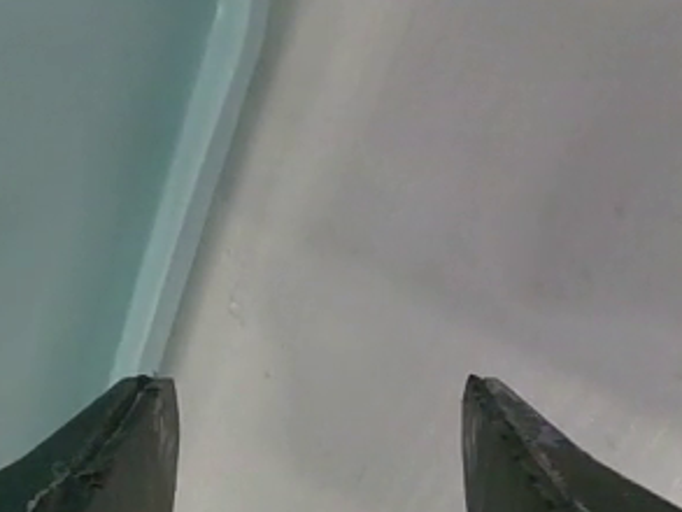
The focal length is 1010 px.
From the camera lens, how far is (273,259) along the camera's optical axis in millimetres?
187

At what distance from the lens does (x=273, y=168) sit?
0.598 ft

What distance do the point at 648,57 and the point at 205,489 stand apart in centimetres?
12.5

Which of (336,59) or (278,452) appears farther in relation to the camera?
(278,452)

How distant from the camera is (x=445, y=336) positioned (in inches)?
6.79

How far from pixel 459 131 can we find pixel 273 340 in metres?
0.057

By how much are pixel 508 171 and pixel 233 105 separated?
50mm

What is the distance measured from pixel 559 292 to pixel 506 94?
0.032 metres

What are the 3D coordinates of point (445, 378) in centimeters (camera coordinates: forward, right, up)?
(17.4, 1.8, -2.1)

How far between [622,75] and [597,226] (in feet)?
0.075

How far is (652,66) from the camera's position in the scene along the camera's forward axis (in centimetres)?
14.5

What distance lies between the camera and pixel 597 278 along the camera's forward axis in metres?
0.156

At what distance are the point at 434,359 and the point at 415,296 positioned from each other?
0.011 metres

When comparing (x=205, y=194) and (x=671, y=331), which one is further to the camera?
(x=205, y=194)

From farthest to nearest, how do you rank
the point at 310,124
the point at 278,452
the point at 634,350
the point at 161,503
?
the point at 278,452 → the point at 310,124 → the point at 634,350 → the point at 161,503

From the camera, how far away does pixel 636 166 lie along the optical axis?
14.9 cm

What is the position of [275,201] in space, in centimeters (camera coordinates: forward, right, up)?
(18.4, -1.2, 1.0)

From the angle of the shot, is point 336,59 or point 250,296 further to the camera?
point 250,296

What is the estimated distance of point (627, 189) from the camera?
15.1 centimetres

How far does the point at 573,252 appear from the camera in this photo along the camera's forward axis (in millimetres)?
157

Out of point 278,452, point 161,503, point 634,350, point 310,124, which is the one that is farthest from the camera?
point 278,452

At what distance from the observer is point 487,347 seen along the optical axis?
16.9cm

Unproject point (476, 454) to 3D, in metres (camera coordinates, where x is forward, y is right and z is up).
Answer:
(0.134, 0.018, -0.026)
